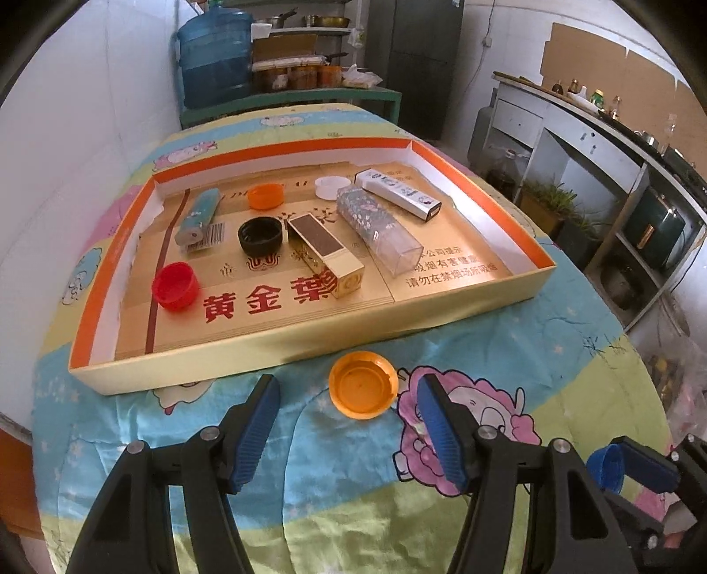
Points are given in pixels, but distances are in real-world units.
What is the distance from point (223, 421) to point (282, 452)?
3.6 centimetres

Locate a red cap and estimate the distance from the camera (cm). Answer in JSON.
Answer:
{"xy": [175, 285], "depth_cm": 14.8}

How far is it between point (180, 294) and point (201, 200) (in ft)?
0.352

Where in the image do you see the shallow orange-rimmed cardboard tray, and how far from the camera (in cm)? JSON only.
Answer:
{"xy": [309, 340], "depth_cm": 11.5}

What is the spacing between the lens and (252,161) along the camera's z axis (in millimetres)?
241

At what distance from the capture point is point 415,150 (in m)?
0.271

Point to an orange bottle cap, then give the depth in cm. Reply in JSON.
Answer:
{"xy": [363, 391], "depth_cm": 12.0}

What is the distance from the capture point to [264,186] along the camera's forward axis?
0.207 metres

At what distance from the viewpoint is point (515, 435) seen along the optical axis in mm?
110

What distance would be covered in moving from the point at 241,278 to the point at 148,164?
15.89 inches

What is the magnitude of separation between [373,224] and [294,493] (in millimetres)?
156

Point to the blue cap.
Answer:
(608,468)

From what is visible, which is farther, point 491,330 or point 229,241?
point 229,241

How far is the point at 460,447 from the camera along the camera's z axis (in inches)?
2.77

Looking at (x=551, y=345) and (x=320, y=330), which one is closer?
(x=320, y=330)

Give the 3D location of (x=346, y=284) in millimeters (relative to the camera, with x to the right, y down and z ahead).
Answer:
(-2, -13, 150)

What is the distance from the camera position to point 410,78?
140.3cm

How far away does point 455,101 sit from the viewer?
64.51 inches

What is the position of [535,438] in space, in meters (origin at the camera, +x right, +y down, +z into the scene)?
(0.099, 0.070, 0.108)

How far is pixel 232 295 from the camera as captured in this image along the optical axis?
0.151m

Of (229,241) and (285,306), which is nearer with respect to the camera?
(285,306)
